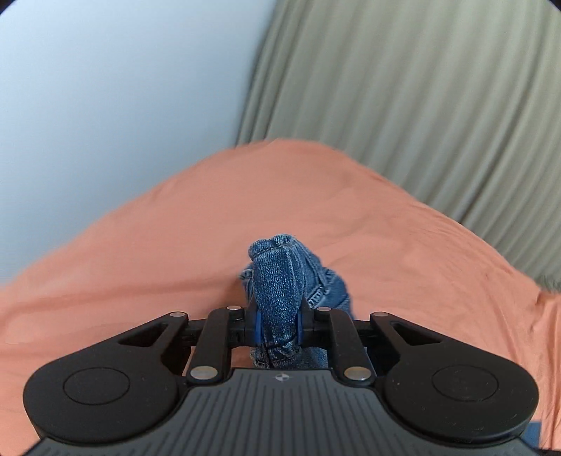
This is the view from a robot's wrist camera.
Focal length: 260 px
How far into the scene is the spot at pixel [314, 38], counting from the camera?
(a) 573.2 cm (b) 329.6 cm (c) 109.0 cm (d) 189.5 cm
(c)
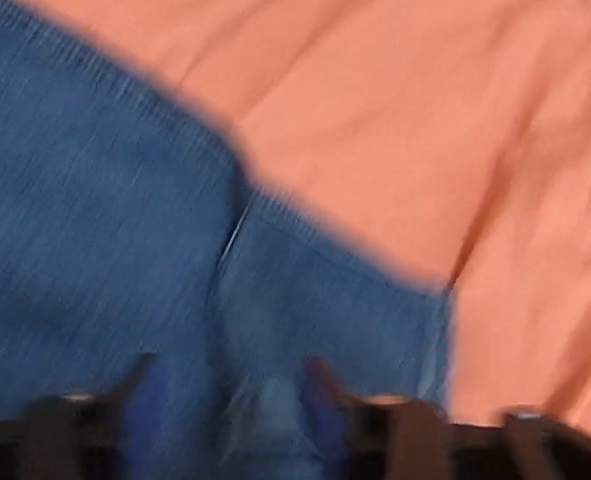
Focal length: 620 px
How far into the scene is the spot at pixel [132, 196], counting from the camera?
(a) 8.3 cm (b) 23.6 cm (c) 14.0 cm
(b)
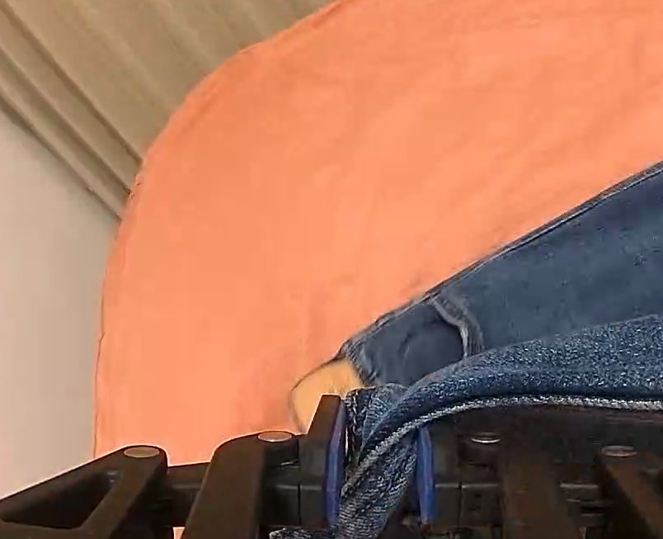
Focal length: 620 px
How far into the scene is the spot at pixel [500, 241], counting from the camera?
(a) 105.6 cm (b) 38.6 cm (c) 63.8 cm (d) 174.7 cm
(b)
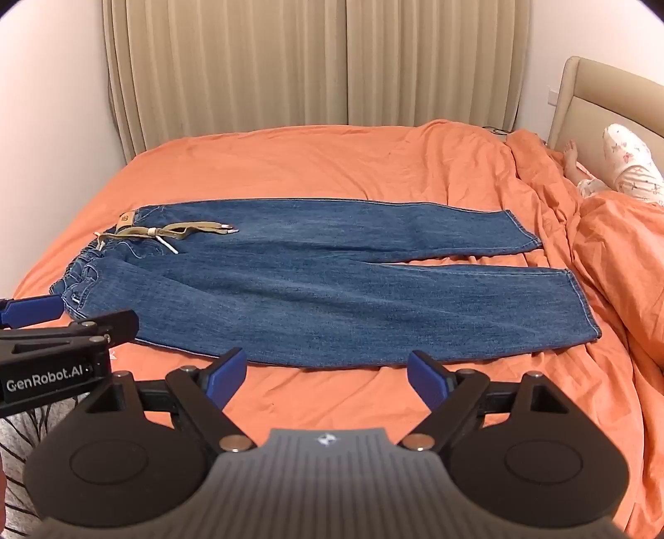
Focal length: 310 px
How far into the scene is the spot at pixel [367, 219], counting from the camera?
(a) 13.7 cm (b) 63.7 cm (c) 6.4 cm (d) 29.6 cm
(b)
